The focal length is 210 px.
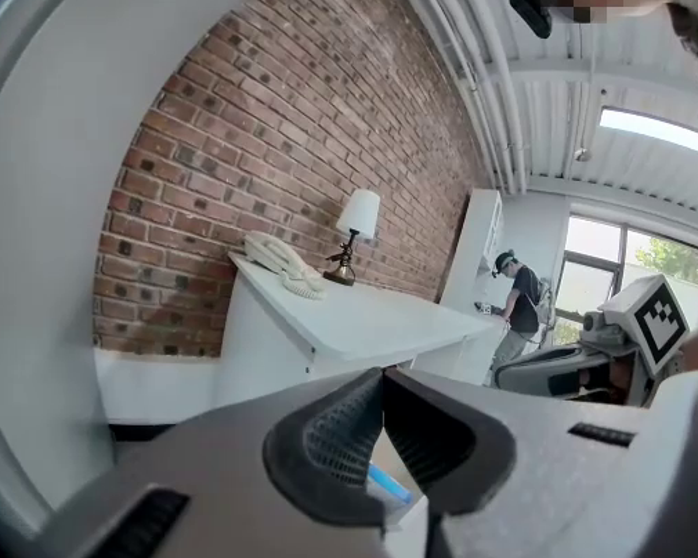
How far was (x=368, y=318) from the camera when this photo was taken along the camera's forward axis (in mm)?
413

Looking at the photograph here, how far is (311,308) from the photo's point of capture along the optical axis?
0.358 metres

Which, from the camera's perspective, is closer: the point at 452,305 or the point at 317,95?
the point at 317,95

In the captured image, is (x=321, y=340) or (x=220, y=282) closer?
(x=321, y=340)

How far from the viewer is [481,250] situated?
1.596 m

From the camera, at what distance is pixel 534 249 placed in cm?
214.4

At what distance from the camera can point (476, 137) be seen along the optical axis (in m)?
1.641

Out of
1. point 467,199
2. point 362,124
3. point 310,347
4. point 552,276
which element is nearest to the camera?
point 310,347

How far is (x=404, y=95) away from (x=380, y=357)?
4.264ft

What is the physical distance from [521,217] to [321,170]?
2970mm

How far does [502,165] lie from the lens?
1.909 metres

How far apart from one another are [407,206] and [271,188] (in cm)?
81.9

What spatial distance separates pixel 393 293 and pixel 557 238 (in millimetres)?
2701

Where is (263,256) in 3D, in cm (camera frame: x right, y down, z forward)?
(-23.5, -6.1, 55.9)

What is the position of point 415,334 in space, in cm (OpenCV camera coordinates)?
(13.0, 11.3, 39.5)

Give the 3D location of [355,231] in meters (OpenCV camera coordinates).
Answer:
(0.025, -0.187, 0.804)

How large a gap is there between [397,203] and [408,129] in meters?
0.451

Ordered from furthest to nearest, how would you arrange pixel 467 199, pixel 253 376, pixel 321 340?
pixel 467 199, pixel 253 376, pixel 321 340

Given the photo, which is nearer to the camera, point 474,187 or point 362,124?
point 362,124

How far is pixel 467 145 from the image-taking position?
5.083 feet

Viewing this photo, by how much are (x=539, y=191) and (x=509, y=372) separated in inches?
136.13

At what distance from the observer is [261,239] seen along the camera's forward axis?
566mm

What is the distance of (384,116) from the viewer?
87.0 cm
